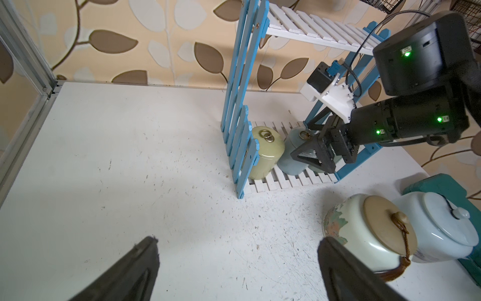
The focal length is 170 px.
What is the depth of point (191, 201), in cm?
33.6
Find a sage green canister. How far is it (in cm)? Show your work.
Pixel: (271, 143)
Edge pixels: (265, 176), (269, 127)
Size in the image = √((269 − 265)² + (176 − 127)²) = 49 px
Real size ≈ 10.2 cm
Distance from the camera = focal length × real size ÷ size in the image = 170 × 10.2 ÷ 49 = 35.4 cm
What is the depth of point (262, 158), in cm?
32.2
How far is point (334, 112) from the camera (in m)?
0.292
